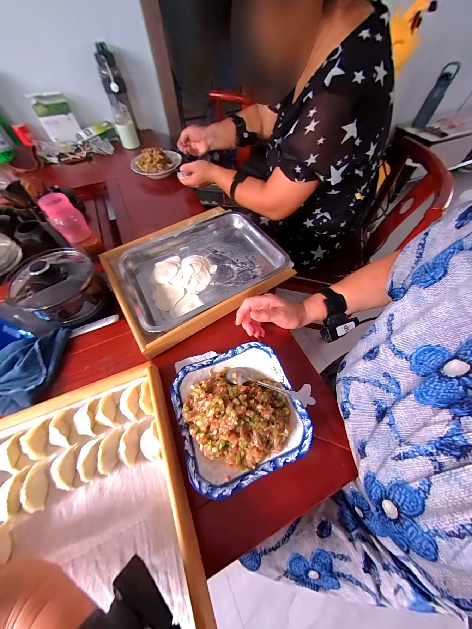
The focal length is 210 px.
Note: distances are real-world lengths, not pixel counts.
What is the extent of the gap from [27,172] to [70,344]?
858 mm

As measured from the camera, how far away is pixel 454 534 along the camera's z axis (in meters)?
0.159

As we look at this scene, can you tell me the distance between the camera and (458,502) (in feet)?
0.540

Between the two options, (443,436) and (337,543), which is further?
(337,543)

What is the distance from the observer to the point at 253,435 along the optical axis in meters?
0.283

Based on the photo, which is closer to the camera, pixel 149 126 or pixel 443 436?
pixel 443 436

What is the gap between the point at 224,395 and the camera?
0.316 meters

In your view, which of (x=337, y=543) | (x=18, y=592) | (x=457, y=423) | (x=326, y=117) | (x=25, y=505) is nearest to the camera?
(x=457, y=423)

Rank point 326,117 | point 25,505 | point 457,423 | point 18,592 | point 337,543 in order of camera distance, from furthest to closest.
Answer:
point 326,117
point 337,543
point 25,505
point 18,592
point 457,423

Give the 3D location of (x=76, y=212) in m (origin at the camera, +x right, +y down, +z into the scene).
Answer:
(-0.378, -0.241, 0.488)

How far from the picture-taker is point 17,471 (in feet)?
0.978

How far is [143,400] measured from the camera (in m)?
0.328

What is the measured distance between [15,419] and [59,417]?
59 mm

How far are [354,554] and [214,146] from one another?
1067mm

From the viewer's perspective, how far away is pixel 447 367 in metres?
0.184

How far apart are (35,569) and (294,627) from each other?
3.184 feet

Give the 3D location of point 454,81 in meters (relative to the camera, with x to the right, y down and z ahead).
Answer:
(1.373, -1.464, 1.294)

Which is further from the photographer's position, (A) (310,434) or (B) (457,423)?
(A) (310,434)

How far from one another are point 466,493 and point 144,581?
0.323m

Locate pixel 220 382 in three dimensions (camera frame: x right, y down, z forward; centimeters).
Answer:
(-2.6, 11.1, 33.8)

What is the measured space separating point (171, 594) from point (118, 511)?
0.361ft

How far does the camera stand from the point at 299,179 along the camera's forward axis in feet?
1.564

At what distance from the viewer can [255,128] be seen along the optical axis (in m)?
0.697
